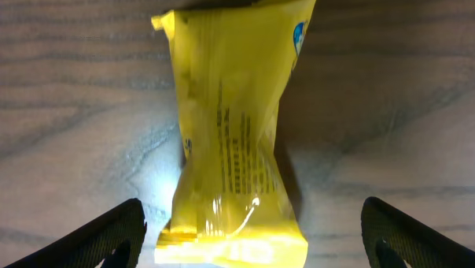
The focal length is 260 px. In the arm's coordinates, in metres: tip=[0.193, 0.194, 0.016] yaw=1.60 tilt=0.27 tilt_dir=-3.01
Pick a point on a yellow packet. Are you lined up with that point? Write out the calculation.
Yellow packet: at (231, 228)
Spot straight below the gripper: (248, 218)
Error right in the image ≈ -0.006 m
Error up in the image ≈ -0.003 m
Image right, in the arm's axes = (cos(yaw), sin(yaw)) = (cos(1.60), sin(1.60)) = (-0.029, 1.000)
Image up, in the arm's axes = (-sin(yaw), cos(yaw)) = (-1.000, -0.029)
Move = error right × image right + error up × image up = -0.006 × (-0.029, 1.000) + (-0.003) × (-1.000, -0.029) = (0.003, -0.006) m
Goal = tip + move = (0.193, 0.194) + (0.003, -0.006) = (0.196, 0.188) m
Distance to move = √(0.003² + (-0.006)²) = 0.007 m
Lined up (within 0.02 m)? 0.007 < 0.02, so yes
